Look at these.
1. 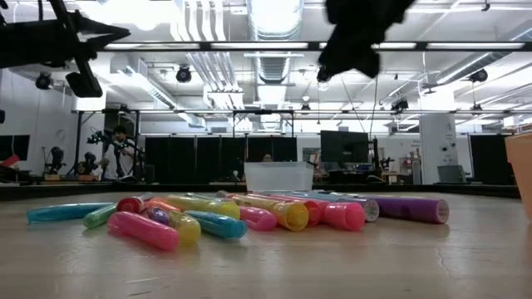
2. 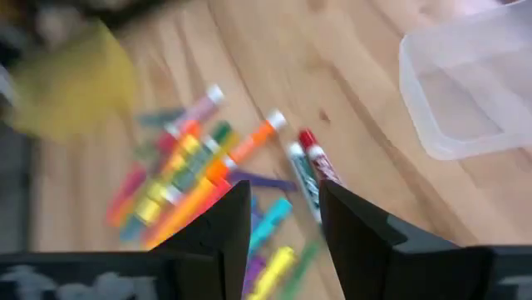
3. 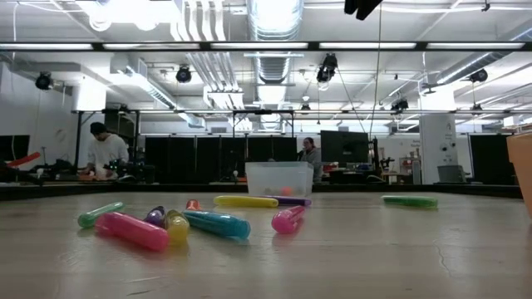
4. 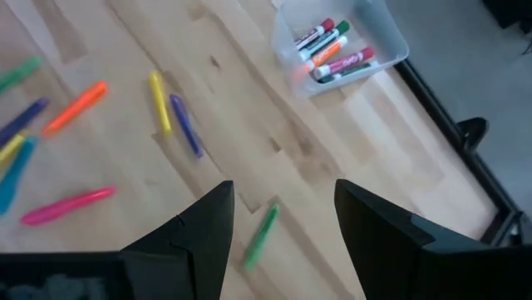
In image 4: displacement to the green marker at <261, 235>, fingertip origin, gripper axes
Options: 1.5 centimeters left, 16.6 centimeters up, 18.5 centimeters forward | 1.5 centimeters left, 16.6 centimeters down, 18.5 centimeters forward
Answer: 1.5 centimeters left, 16.6 centimeters down, 18.5 centimeters forward
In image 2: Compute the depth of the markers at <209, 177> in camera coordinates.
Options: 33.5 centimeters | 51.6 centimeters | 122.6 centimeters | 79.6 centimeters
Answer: 33.5 centimeters
